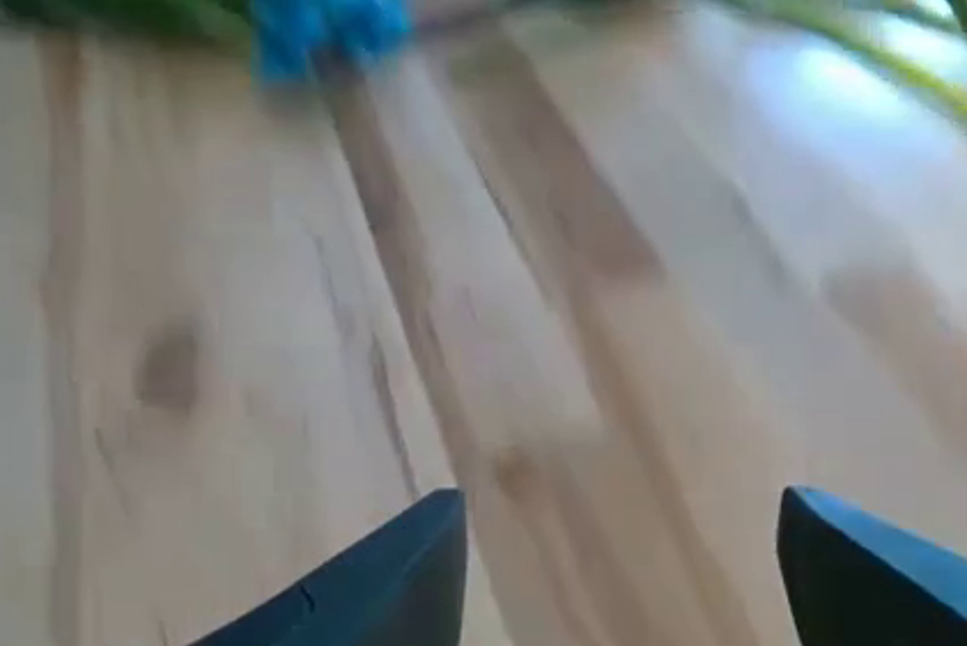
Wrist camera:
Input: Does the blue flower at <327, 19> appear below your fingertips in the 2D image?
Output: No.
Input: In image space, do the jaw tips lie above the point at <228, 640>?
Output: Yes.
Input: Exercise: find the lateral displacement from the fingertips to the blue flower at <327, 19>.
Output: I'd say 10.4 cm to the left.
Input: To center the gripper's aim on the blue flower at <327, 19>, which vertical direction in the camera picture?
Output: Direction: up.
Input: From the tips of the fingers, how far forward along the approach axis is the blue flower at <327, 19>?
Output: I'd say 22.5 cm.
